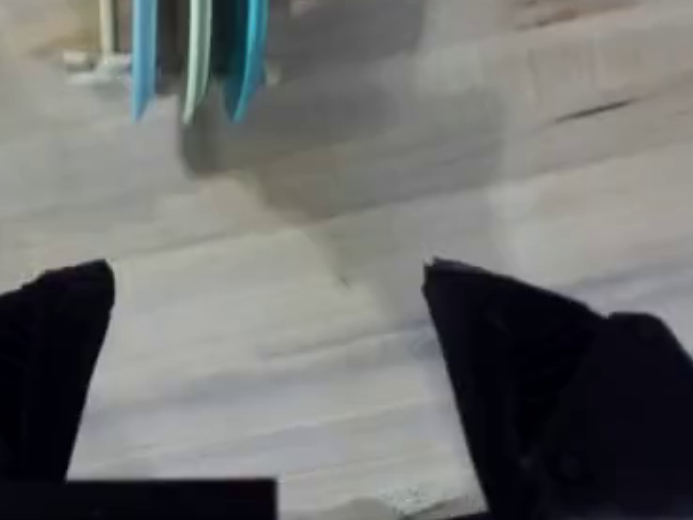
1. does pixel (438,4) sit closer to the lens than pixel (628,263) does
yes
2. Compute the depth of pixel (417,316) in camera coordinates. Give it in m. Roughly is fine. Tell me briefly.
The camera sees pixel (417,316) at a depth of 0.47 m.
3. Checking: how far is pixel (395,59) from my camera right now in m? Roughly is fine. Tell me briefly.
Pixel (395,59) is at a depth of 0.42 m.
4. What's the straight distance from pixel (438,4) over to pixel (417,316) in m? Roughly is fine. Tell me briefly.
The distance separating pixel (438,4) and pixel (417,316) is roughly 0.20 m.
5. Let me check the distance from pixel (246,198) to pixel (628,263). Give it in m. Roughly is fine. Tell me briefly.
Pixel (628,263) lies at a distance from pixel (246,198) of about 0.26 m.
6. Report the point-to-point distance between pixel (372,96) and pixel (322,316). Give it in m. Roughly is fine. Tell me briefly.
The estimated distance from pixel (322,316) to pixel (372,96) is 0.15 m.
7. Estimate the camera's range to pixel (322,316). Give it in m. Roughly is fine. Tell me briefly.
In this image, the depth of pixel (322,316) is roughly 0.46 m.
